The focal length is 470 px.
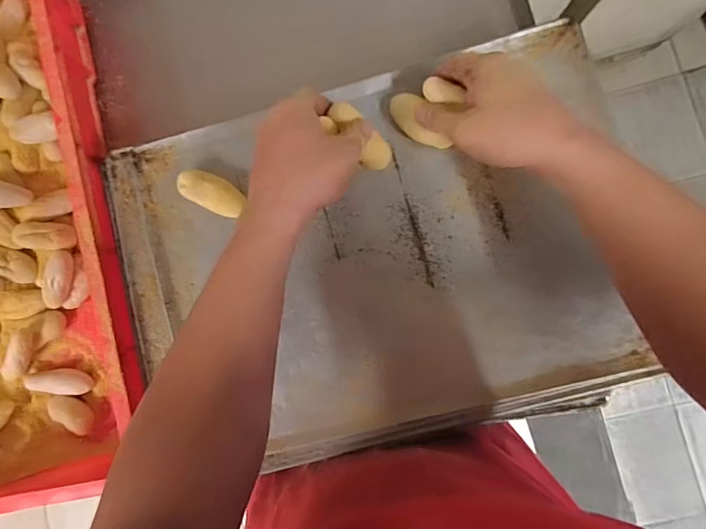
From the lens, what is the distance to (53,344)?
55.4cm

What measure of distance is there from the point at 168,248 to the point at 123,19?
0.347 meters

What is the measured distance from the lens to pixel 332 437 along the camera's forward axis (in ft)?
1.533

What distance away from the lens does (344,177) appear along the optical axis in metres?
0.369

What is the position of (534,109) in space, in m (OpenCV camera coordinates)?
(0.135, -0.117, 0.370)

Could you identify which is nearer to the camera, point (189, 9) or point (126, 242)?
point (126, 242)

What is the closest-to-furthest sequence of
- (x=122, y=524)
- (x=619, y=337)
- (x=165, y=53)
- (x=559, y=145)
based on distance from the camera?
(x=122, y=524) → (x=559, y=145) → (x=619, y=337) → (x=165, y=53)

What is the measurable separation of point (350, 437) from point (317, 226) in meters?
0.209

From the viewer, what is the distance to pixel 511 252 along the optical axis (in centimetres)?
46.6

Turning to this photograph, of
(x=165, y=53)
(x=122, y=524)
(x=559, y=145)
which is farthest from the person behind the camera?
(x=165, y=53)

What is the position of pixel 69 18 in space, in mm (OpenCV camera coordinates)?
(-356, -309, 552)

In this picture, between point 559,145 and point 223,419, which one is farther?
point 559,145

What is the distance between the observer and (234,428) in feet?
0.982

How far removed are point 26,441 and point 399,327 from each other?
0.476 meters

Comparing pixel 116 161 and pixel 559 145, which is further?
pixel 116 161

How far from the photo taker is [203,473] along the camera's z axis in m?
0.281

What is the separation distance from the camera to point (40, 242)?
1.675 ft

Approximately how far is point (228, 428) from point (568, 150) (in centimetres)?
30.6

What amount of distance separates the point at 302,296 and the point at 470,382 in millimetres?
179

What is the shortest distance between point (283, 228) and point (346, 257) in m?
0.140

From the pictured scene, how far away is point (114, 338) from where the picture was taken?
1.521 ft

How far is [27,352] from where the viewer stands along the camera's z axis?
1.746ft

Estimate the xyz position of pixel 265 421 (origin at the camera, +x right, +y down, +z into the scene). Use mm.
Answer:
(-62, 110, 326)
